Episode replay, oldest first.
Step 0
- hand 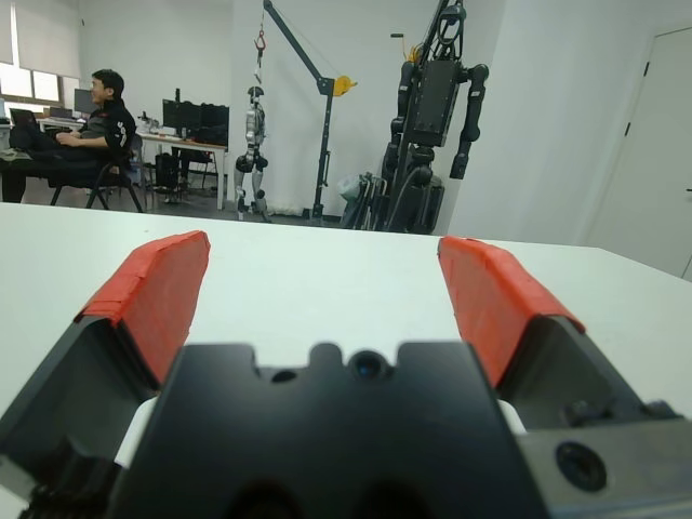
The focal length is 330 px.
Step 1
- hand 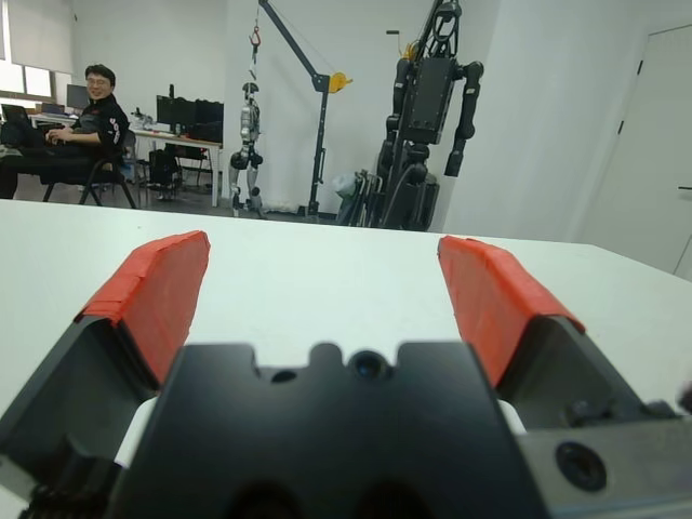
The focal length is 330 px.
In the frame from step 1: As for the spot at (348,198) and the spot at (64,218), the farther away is the spot at (348,198).
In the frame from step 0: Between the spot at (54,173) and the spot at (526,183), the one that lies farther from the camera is the spot at (526,183).
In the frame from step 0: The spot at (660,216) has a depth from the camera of 2.58 metres.
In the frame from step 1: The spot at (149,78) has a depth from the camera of 3.49 metres.
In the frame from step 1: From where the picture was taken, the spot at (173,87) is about 3.51 metres away.
